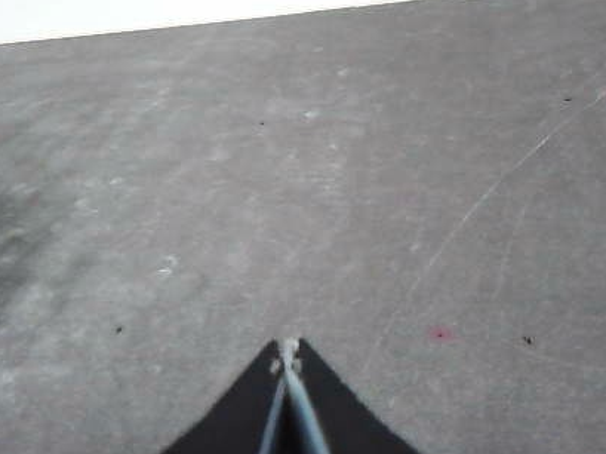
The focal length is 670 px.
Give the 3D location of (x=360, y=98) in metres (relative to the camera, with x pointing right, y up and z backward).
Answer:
(0.046, 0.102, -0.532)

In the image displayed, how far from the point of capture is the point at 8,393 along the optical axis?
1.017 feet

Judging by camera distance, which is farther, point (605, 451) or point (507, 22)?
point (507, 22)

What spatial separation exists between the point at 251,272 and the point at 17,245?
16.3cm

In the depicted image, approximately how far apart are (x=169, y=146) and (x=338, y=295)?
234 millimetres

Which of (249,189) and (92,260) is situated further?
(249,189)

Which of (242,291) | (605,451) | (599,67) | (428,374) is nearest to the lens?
(605,451)

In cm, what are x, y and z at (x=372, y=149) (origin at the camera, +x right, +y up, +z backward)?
(4.8, 5.3, -45.9)

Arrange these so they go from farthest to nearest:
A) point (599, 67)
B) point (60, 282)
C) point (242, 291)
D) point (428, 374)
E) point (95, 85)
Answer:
point (95, 85)
point (599, 67)
point (60, 282)
point (242, 291)
point (428, 374)

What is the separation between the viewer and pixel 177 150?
1.645 ft

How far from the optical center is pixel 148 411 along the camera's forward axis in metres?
0.289

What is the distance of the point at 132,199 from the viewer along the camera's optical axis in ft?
1.471

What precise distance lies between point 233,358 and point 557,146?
25.2 cm

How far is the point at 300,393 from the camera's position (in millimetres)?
104

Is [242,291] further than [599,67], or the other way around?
[599,67]

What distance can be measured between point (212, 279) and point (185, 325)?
0.118 feet

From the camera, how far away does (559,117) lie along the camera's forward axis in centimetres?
45.7

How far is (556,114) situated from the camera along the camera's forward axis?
0.462m

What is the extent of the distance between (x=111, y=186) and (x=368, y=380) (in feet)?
0.861

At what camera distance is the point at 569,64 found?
0.529 metres

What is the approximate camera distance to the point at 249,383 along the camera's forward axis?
10.7cm

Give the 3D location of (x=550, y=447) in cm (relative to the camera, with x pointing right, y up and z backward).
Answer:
(9.1, -8.1, -24.8)

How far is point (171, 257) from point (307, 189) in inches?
3.91
